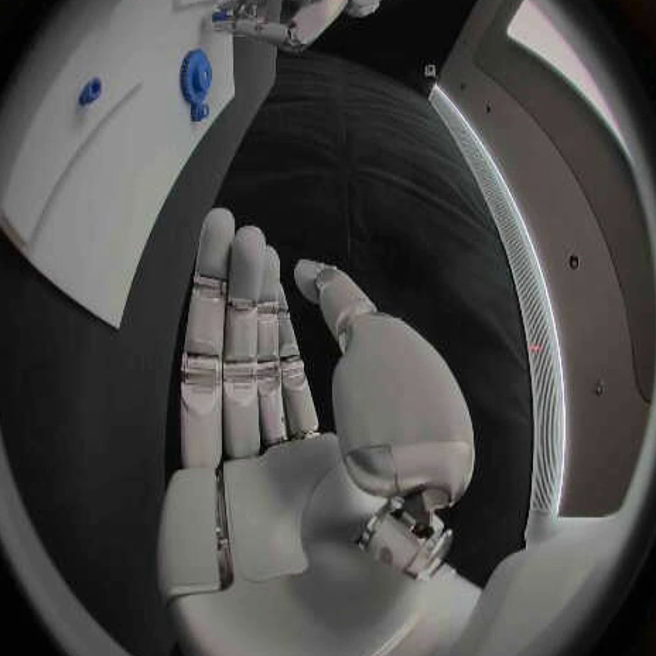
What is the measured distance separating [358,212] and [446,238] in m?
0.507

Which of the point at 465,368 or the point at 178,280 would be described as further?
the point at 465,368

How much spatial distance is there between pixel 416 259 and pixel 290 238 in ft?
1.755

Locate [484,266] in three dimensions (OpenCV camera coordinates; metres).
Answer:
(0.935, -0.290, 0.906)

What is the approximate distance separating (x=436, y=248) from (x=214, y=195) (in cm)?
92.0

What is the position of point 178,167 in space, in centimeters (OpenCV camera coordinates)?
(-18.8, -16.4, 16.5)

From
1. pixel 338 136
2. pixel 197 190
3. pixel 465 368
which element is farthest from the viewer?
pixel 338 136

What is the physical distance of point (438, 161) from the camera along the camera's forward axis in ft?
3.569

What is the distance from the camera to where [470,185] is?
114.5 cm

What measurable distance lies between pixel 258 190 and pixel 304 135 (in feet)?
1.376

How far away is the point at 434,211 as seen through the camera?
903mm

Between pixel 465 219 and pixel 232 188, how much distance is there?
1.328 meters

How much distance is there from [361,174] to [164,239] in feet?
2.961

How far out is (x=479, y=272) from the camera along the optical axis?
0.877 m

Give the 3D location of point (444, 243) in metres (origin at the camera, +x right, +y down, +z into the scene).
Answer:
(0.602, -0.344, 0.849)

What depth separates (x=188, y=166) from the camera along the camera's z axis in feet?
0.640

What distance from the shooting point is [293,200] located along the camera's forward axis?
0.702 meters

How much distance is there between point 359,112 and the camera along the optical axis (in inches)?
39.39

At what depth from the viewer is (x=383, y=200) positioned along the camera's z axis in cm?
81.7

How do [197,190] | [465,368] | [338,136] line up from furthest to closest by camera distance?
[338,136], [465,368], [197,190]

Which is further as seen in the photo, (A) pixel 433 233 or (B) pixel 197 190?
(A) pixel 433 233

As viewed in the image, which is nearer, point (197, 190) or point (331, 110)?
point (197, 190)

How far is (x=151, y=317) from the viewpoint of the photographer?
188 mm
